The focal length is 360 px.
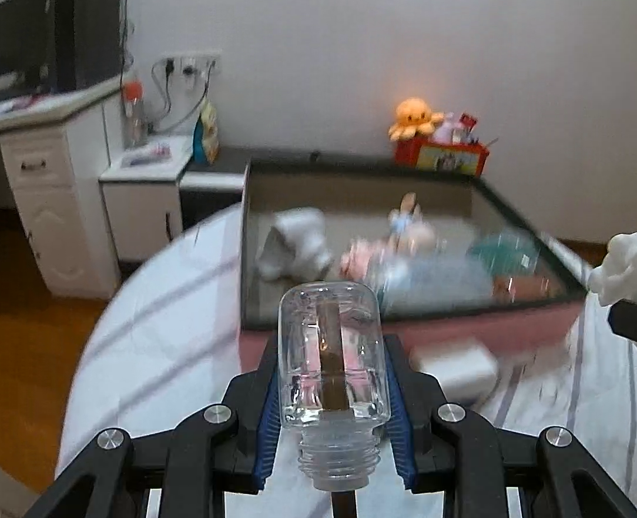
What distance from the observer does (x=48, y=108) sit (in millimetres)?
755

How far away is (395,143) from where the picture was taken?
4.719 feet

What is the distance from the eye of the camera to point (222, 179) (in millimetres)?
1156

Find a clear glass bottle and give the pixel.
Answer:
(330, 353)

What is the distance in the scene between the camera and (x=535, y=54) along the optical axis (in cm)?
118.4

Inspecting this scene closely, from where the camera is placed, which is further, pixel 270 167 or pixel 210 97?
pixel 210 97

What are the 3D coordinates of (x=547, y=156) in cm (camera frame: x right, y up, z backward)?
(113.0, 50.2, -147.8)

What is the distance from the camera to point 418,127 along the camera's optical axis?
3.978 feet

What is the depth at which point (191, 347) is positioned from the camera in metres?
0.239

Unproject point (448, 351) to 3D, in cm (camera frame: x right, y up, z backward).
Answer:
(8.4, -6.1, -22.1)

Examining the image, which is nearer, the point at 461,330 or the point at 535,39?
the point at 461,330

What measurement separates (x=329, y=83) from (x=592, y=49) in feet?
4.247

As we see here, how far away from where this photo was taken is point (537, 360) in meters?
0.254

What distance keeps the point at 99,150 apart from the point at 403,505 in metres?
1.279

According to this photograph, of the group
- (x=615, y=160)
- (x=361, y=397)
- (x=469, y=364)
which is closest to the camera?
(x=361, y=397)

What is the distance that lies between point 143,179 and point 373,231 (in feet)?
3.162

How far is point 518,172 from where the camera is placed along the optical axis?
1530 mm

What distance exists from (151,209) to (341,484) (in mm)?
1220
